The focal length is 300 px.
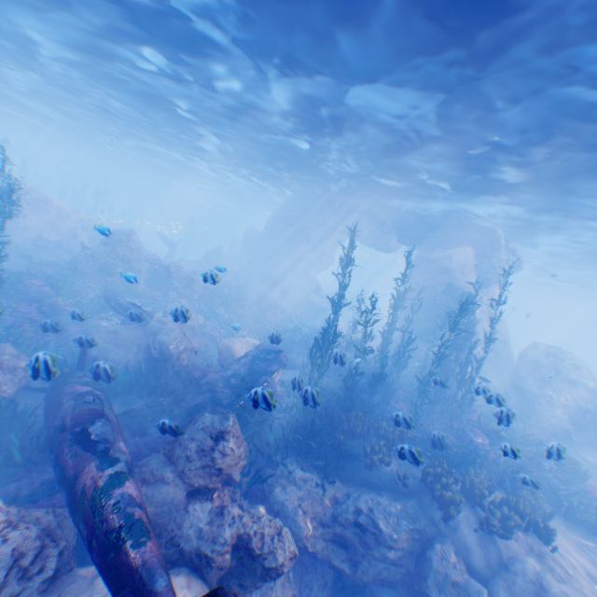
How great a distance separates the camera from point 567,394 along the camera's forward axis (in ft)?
61.9

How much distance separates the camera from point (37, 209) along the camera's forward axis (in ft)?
77.2

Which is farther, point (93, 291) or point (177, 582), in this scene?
point (93, 291)

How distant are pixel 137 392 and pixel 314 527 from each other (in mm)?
7470

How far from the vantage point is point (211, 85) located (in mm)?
13898

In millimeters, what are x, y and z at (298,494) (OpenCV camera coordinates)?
(13, 5499, 8359)

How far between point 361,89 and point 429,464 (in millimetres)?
13285

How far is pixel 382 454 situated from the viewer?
10.2 meters

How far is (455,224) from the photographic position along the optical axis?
76.6 feet

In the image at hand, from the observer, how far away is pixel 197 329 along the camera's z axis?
15070mm

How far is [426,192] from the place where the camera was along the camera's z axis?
63.6 ft

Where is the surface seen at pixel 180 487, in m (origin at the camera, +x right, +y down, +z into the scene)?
(-2.45, 3.92, 6.20)

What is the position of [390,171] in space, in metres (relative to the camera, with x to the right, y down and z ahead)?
(5.43, -7.52, 17.64)

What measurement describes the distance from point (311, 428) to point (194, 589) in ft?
19.1

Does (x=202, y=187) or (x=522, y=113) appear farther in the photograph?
(x=202, y=187)

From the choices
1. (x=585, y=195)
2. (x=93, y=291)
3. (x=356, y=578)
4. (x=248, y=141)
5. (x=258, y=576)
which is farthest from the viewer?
(x=248, y=141)

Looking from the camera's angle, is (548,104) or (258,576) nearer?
(258,576)

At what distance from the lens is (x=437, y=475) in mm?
9617

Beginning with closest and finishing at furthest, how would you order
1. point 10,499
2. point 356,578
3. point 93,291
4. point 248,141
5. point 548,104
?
point 10,499 < point 356,578 < point 548,104 < point 93,291 < point 248,141

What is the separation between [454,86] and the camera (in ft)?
30.2

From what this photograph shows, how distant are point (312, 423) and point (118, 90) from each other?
2199 centimetres

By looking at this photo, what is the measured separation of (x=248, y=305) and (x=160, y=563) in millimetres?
21081

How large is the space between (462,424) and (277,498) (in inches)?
358
